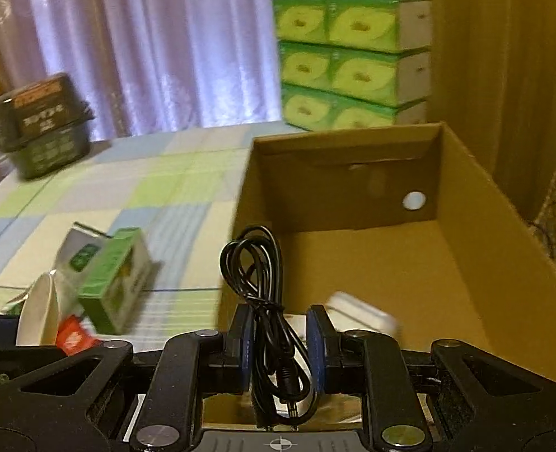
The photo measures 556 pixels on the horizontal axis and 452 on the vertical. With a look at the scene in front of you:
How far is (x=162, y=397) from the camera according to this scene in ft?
0.225

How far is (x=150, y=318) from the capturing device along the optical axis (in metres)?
0.416

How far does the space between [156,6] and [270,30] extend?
453 millimetres

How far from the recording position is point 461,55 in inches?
28.10

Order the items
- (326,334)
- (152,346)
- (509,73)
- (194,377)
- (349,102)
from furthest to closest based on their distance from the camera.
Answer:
1. (509,73)
2. (349,102)
3. (152,346)
4. (326,334)
5. (194,377)

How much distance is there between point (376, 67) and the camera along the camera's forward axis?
0.568 m

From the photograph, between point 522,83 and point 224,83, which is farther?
point 224,83

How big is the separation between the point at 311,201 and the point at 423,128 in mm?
151

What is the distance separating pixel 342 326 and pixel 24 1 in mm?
1802

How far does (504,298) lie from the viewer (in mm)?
301

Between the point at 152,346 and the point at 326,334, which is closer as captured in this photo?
the point at 326,334

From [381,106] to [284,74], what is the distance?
0.715ft

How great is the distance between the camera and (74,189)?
2.218 ft

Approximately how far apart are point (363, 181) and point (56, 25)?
1539mm

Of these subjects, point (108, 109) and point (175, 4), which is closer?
point (175, 4)

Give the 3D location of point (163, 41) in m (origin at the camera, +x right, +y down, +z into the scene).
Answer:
(-0.449, -0.719, 1.490)

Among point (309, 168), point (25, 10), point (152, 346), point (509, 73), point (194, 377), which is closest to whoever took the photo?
point (194, 377)

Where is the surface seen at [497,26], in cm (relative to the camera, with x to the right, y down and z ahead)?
(43.2, -39.0, 67.4)

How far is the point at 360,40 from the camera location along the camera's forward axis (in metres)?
0.565

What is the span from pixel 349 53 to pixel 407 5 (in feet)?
0.405

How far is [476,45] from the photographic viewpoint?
2.292ft

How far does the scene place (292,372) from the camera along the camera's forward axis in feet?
0.425

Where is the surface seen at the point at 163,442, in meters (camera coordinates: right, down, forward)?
(-0.017, 0.033, 0.056)
